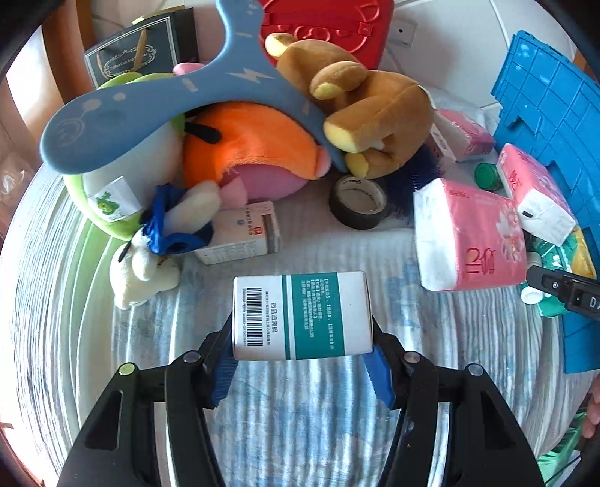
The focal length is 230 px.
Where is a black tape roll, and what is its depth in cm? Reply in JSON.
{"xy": [357, 202], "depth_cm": 19.8}
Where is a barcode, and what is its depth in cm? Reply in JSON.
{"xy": [253, 293], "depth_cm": 9.0}
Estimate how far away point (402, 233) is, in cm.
19.1
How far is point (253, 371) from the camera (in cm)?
13.5
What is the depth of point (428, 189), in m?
0.158
